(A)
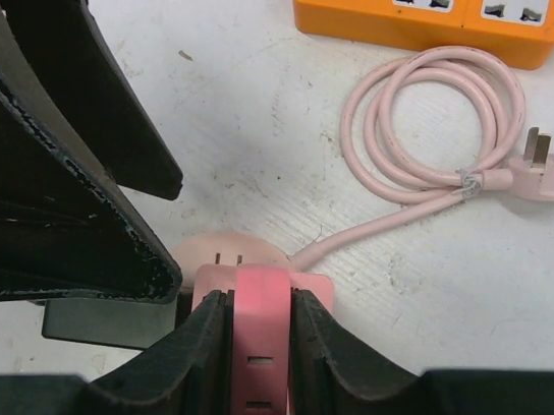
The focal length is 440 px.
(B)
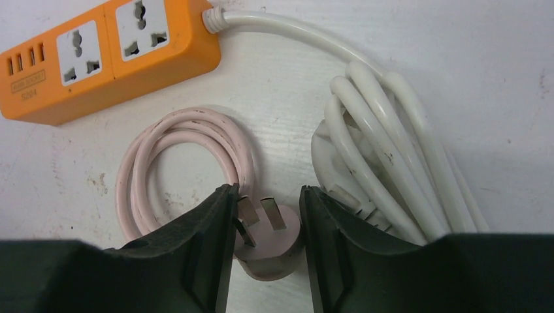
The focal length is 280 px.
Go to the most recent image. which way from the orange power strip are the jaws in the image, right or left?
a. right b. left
a
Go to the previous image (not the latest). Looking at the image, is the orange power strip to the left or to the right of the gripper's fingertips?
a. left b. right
b
